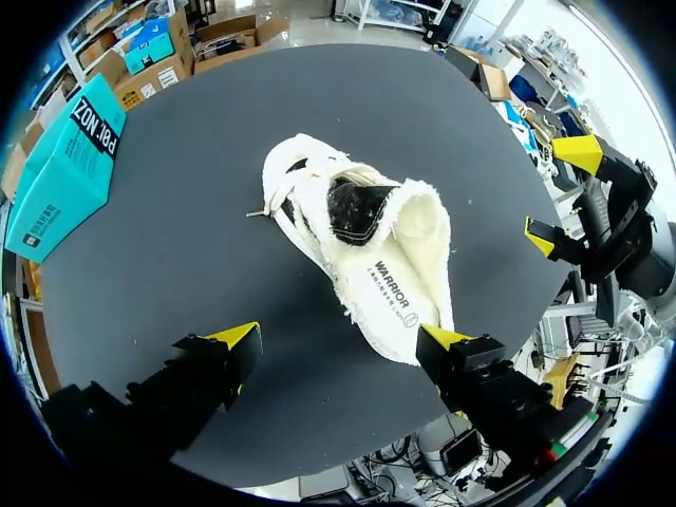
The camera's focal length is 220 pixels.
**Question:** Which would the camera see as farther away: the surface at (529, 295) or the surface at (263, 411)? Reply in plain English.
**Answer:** Between the surface at (529, 295) and the surface at (263, 411), the more distant from the lens is the surface at (529, 295).

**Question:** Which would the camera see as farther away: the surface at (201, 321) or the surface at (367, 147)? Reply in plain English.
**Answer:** Between the surface at (201, 321) and the surface at (367, 147), the more distant from the lens is the surface at (367, 147).

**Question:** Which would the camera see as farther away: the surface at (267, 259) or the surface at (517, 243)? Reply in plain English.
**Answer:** Between the surface at (267, 259) and the surface at (517, 243), the more distant from the lens is the surface at (517, 243).

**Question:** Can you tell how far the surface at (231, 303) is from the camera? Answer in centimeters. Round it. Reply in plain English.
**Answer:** The surface at (231, 303) is at a depth of 20 centimetres.

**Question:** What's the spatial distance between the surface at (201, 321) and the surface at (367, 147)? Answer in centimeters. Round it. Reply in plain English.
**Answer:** A straight line from the surface at (201, 321) to the surface at (367, 147) would be 29 centimetres long.

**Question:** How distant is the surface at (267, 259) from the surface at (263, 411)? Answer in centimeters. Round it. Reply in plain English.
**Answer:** A string stretched from the surface at (263, 411) to the surface at (267, 259) would measure 16 centimetres.

